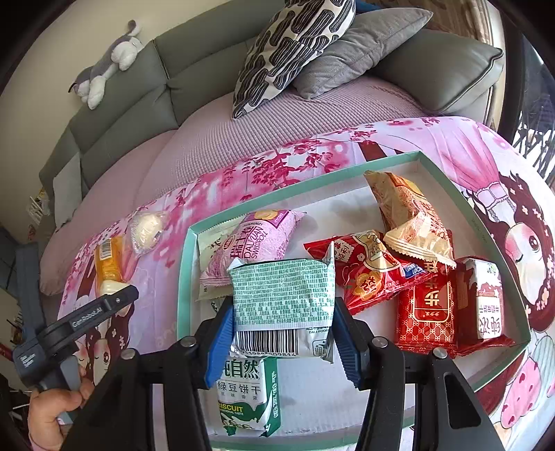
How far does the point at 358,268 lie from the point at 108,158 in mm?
1224

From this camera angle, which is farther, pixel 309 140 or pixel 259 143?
pixel 259 143

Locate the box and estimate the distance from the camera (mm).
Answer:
(184,270), 210 mm

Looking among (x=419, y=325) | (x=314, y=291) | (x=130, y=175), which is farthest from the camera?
(x=130, y=175)

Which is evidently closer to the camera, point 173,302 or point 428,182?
point 428,182

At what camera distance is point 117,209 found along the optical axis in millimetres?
493

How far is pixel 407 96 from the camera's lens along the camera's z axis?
307 millimetres

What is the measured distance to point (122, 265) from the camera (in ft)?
0.99

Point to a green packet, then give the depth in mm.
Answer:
(283, 298), 101 mm

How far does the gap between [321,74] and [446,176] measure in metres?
0.34

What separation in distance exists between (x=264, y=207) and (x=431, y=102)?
15.45 inches

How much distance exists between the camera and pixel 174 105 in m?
0.71

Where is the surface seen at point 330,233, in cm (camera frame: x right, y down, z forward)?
(4.9, -1.1, 20.6)

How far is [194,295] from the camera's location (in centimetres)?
20.6

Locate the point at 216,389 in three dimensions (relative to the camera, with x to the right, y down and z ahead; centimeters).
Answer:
(-6.0, 13.2, 15.7)

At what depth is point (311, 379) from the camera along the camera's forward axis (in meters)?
0.14

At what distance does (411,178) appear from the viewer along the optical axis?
0.21 m

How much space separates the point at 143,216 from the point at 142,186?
0.963 ft

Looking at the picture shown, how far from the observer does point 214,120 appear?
464 millimetres
